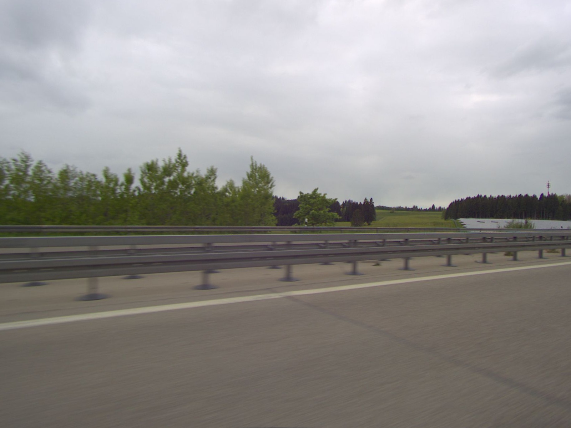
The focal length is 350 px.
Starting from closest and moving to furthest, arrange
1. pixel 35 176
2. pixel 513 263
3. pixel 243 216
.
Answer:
pixel 513 263, pixel 35 176, pixel 243 216

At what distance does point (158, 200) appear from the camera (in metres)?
25.6

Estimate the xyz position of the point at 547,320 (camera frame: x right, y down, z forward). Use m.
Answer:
(3.89, 1.52, 5.28)

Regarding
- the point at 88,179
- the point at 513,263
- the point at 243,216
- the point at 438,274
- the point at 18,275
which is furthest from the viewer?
the point at 243,216

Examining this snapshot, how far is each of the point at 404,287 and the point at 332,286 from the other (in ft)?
4.95

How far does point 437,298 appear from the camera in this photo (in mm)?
6479

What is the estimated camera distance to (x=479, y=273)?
950 centimetres

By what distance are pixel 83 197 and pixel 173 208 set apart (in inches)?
267

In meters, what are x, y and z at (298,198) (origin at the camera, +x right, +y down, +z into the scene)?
(1.42, -1.65, 38.99)

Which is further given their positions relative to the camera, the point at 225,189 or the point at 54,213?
the point at 225,189

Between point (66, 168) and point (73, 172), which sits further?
point (73, 172)

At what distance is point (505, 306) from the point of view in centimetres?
606

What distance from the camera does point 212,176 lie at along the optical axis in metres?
28.3

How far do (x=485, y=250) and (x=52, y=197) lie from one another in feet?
80.2

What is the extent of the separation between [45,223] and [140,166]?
7622 millimetres

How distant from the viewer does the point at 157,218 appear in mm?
27650

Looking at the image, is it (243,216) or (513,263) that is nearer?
(513,263)

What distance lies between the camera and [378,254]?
9.05 meters

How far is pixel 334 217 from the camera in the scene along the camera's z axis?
39397 millimetres

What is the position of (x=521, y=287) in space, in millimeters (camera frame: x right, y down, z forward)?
(5112, 1534, 7710)

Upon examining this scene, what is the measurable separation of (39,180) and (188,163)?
10120 mm

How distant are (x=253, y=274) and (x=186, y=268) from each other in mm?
2672

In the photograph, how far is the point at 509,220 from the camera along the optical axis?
5720 centimetres
